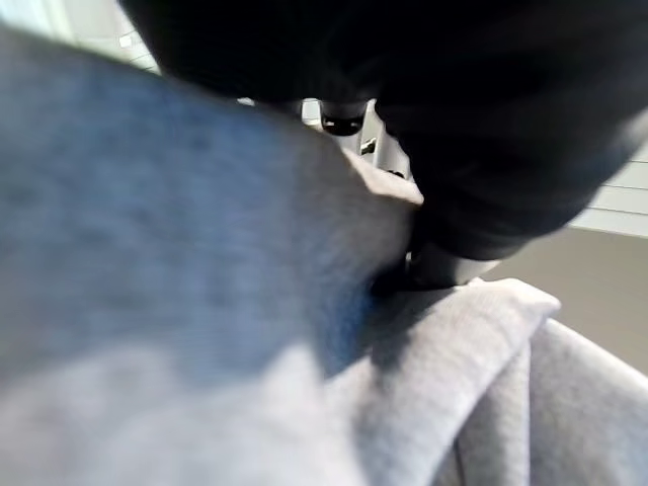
[request] What distance separates the surface at x=162, y=88 from the surface at x=477, y=361?
[reply] roughly 0.088 metres
[request] What distance separates the surface at x=318, y=316 from the surface at x=410, y=406?
[reply] roughly 0.028 metres
[request] What distance separates the surface at x=407, y=352 from the surface at x=96, y=427?
[reply] roughly 0.064 metres
[request] Relative to the camera, is the surface at x=96, y=427 farther off than the surface at x=318, y=316?
[reply] no
[request] Which one is deeper in the image, the surface at x=162, y=88 or the surface at x=628, y=409?
[reply] the surface at x=628, y=409
[request] From the camera's point of view, is the surface at x=477, y=361 more than 0.1 metres away?
[reply] no
